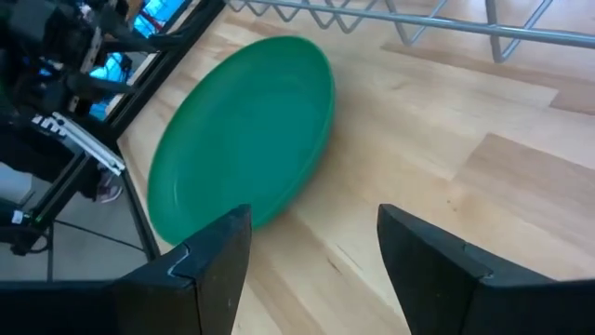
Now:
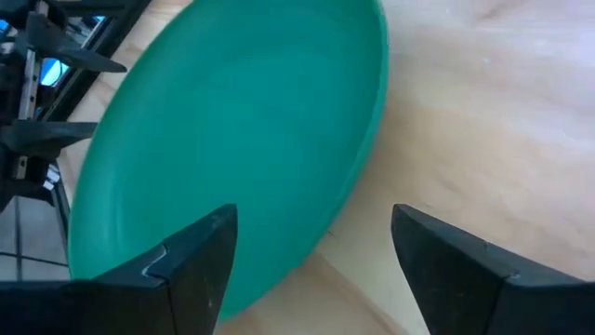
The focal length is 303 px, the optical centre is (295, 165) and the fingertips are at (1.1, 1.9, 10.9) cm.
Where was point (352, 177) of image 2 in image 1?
[307, 167]
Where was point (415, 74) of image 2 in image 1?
[352, 114]
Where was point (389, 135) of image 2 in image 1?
[334, 146]
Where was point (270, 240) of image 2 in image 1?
[269, 204]
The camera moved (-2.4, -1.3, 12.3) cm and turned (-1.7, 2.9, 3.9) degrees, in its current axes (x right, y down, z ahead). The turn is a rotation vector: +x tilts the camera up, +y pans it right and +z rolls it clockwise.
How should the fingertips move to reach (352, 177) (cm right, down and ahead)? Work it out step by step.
Match in image 1: (307, 167)
Lens distortion: small
Corrected for the turn = (307, 167) rotated by (1.7, -2.9, -3.9) degrees = (291, 158)
Disparity in x = 291 − 352 = -61 px
Pixels from centre = 291 − 295 = -4 px
Depth = (focal length × move right − pixels from centre × move ahead) / disparity = (303 × (-2.4) − (-4) × 12.3) / (-61) = (-727.2 − (-49.2)) / (-61) = -678 / (-61) = 11.1 cm
Right of the camera = (x − centre x) × depth / focal length = (352 − 295) × 11.1 / 303 = 2.1 cm
Down from the camera = (y − centre y) × depth / focal length = (177 − 165) × 11.1 / 303 = 0.4 cm
From the fingertips = (right, down, depth) − fingertips = (2.1, 0.4, 11.1) − (1.1, 1.9, 10.9) = (1.0, -1.5, 0.2) cm
If I closed now, would that point be between the fingertips? maybe
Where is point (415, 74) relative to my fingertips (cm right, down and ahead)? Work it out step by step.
Match in image 1: (352, 114)
Lens distortion: small
Corrected for the turn = (352, 114) rotated by (1.7, -2.9, -3.9) degrees = (333, 102)
Disparity in x = 333 − 415 = -82 px
Pixels from centre = 333 − 295 = 38 px
Depth = (focal length × move right − pixels from centre × move ahead) / disparity = (303 × (-2.4) − 38 × 12.3) / (-82) = (-727.2 − 467.4) / (-82) = -1194.6 / (-82) = 14.6 cm
Right of the camera = (x − centre x) × depth / focal length = (415 − 295) × 14.6 / 303 = 5.8 cm
Down from the camera = (y − centre y) × depth / focal length = (74 − 165) × 14.6 / 303 = -4.4 cm
From the fingertips = (right, down, depth) − fingertips = (5.8, -4.4, 14.6) − (1.1, 1.9, 10.9) = (4.7, -6.3, 3.7) cm
If I closed now, would that point be between the fingertips? no
